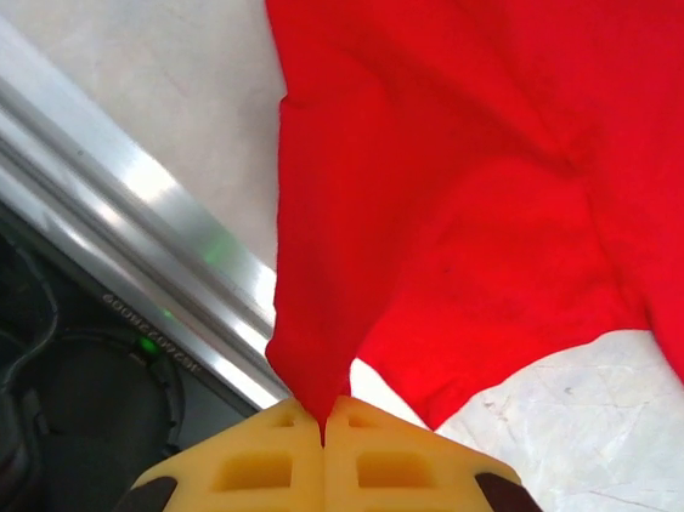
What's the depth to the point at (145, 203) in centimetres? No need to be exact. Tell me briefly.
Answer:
I'd estimate 19 centimetres.
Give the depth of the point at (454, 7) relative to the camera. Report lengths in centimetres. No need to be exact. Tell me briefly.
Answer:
16 centimetres from the camera.
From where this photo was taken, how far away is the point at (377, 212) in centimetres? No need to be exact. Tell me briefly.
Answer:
The camera is 17 centimetres from the point at (377, 212).
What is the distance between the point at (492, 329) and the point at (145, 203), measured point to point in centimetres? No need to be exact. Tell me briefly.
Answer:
Roughly 15 centimetres in a straight line.
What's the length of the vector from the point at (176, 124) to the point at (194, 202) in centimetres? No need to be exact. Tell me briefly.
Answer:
3 centimetres
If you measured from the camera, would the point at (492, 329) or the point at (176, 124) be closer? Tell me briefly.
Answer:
The nearer one is the point at (176, 124).
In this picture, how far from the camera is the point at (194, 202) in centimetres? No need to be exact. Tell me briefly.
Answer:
Roughly 18 centimetres from the viewpoint.
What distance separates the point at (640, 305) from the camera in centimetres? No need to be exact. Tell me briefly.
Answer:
Depth: 20 centimetres.
